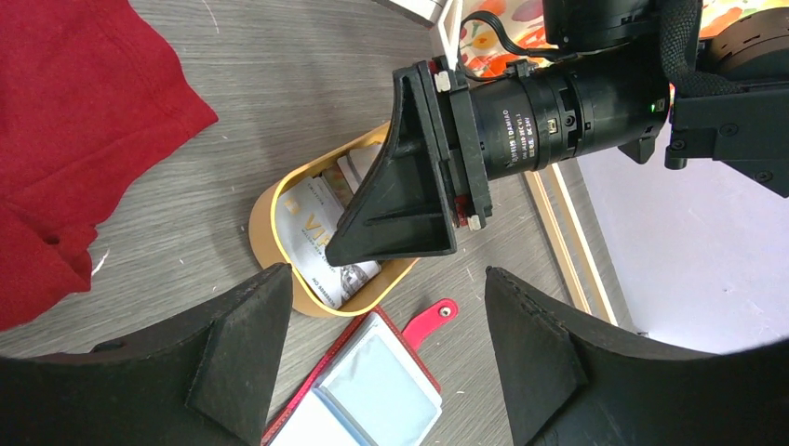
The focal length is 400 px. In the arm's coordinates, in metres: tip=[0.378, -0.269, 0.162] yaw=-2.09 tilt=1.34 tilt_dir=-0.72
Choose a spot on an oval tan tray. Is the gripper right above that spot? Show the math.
Oval tan tray: at (267, 246)
Spot straight below the gripper: (239, 319)
Error right in the image ≈ -0.001 m
Error up in the image ≈ 0.040 m
Image right, in the arm's axes = (cos(yaw), sin(yaw)) = (cos(-2.09), sin(-2.09)) = (-0.496, -0.868)
Image up, in the arm's axes = (-sin(yaw), cos(yaw)) = (0.868, -0.496)
Move = error right · image right + error up · image up = -0.001 · (-0.496, -0.868) + 0.040 · (0.868, -0.496) = (0.035, -0.019) m
Target = tip + move = (0.378, -0.269) + (0.035, -0.019) = (0.413, -0.288) m
Distance to move = √(0.035² + (-0.019)²) = 0.040 m
Lined up (within 0.02 m)? 0.040 ≥ 0.02, so no
